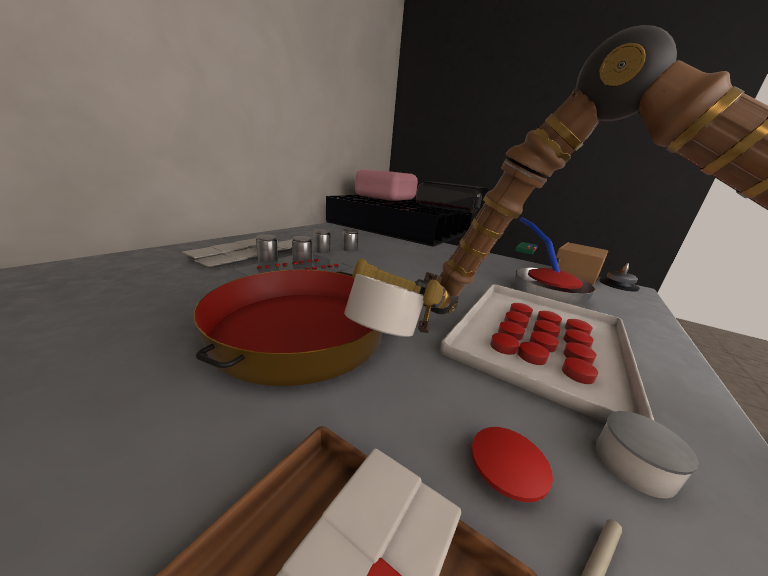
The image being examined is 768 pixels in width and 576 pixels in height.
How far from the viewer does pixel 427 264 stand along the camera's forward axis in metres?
1.354

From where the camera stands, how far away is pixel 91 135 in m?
1.045

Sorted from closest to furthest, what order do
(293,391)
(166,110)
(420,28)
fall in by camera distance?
(293,391)
(166,110)
(420,28)

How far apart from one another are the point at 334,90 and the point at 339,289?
1.664 meters

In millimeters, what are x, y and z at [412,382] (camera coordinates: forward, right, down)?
(590, 59, 195)

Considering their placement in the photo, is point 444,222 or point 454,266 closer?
point 454,266

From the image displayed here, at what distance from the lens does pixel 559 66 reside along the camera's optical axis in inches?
72.46

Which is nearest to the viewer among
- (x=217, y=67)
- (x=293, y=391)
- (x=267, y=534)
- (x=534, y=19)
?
(x=267, y=534)

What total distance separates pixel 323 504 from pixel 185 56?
66.54 inches

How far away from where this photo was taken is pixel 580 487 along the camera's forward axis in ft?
1.365

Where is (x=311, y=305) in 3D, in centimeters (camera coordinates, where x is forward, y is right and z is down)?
(85.4, -21.7, 5.2)

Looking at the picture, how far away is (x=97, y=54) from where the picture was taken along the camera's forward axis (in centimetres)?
100.3

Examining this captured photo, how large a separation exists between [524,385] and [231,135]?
65.90 inches

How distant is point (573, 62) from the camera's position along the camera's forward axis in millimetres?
1800

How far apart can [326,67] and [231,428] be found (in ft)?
6.904

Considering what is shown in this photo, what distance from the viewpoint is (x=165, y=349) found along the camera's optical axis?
2.024 feet

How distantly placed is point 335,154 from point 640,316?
196.1 centimetres

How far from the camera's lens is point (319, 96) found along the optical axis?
5.964ft

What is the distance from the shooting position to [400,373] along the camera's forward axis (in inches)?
24.14

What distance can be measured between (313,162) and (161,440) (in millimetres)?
1848

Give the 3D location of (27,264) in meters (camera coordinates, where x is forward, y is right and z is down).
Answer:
(1.003, -1.251, -0.082)

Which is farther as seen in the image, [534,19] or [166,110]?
[534,19]

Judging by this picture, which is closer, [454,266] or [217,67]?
[454,266]
